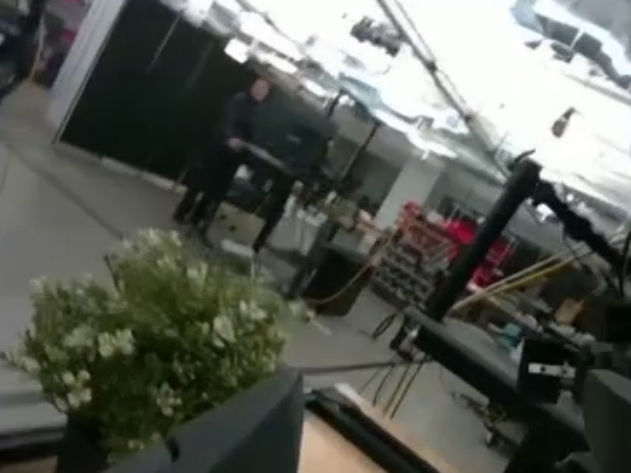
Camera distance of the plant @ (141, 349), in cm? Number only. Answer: 35.2
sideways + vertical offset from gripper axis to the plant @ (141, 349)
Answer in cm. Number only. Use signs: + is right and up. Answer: [-17.0, -9.7]
